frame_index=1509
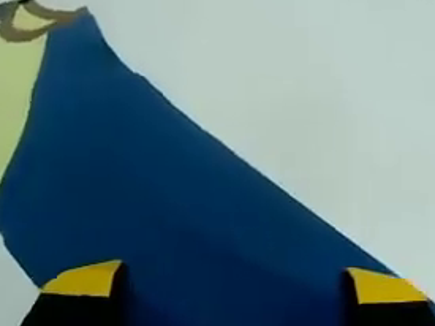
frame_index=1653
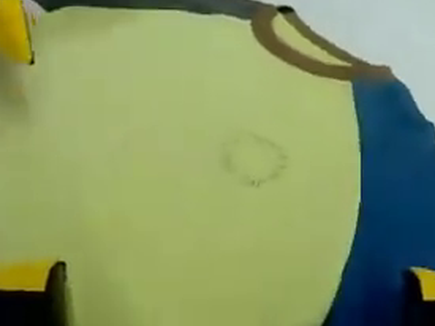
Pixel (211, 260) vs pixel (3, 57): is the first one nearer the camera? Yes
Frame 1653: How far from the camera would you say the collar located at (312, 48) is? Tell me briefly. It's 9.9 in away.
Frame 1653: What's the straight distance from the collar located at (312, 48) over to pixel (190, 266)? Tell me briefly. roughly 7.9 in
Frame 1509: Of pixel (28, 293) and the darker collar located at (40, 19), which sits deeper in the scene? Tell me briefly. My answer is the darker collar located at (40, 19).
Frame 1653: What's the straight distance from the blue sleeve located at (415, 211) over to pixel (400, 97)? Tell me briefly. Best guess: 4.0 in.
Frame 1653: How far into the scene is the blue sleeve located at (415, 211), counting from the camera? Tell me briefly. I'd estimate 5.8 in.
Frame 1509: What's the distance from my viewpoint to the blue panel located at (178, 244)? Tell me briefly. I'd say 6.3 in.
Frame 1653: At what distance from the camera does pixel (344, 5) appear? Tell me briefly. 13.1 in or so.
